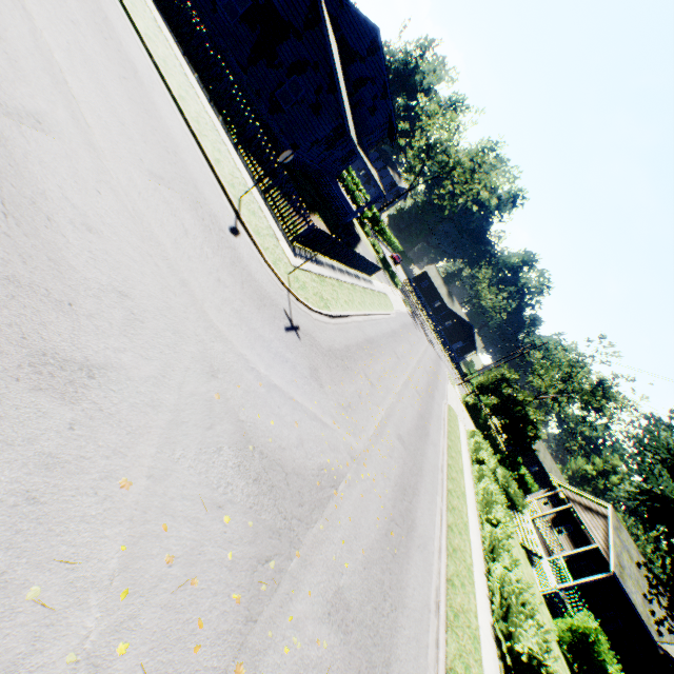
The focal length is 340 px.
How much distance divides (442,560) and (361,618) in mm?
5542

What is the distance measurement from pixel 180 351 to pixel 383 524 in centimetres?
662

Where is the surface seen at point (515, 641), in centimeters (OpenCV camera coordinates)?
(573, 979, 1082)

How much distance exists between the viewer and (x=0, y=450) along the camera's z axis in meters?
3.09

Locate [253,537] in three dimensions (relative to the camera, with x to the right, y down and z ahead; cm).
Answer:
(-124, 296, 498)

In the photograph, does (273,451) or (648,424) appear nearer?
(273,451)

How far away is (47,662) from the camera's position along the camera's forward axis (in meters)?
2.68

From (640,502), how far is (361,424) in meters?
11.4

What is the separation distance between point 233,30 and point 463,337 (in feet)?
213

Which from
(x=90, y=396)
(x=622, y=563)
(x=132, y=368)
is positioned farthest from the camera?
(x=622, y=563)

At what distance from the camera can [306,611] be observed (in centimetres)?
513

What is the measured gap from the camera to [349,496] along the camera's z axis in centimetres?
784

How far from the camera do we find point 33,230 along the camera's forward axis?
4.47 meters

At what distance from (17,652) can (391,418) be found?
12.0 m

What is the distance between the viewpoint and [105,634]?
306 cm

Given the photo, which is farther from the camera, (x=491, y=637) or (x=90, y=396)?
(x=491, y=637)

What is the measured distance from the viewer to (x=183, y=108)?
36.7ft

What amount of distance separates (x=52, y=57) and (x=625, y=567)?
34100 mm

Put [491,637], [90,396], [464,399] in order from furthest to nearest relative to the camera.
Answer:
1. [464,399]
2. [491,637]
3. [90,396]

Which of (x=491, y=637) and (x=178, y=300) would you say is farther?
(x=491, y=637)

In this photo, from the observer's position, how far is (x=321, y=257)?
17047 millimetres

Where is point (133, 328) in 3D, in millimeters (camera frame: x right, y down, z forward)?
(-3049, -134, 5043)

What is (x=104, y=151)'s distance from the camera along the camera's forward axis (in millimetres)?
6648
